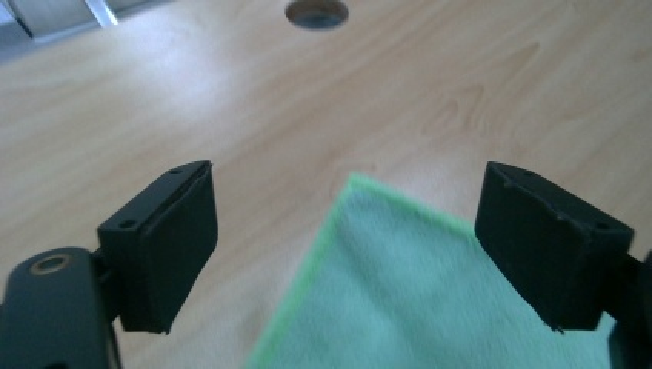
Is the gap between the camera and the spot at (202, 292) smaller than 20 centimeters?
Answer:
yes
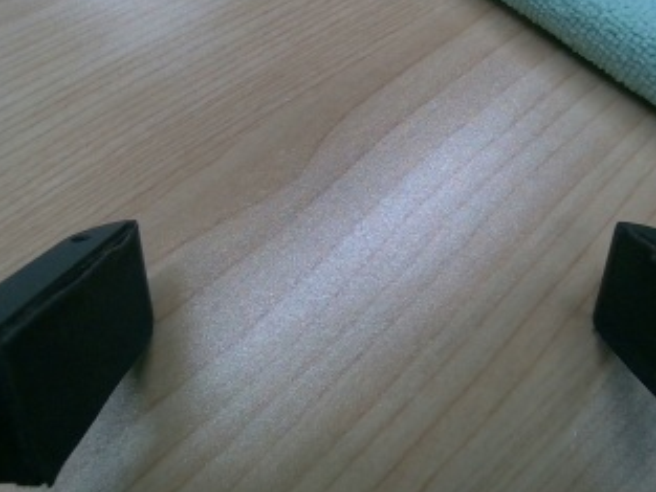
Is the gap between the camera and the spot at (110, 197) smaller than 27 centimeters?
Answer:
yes
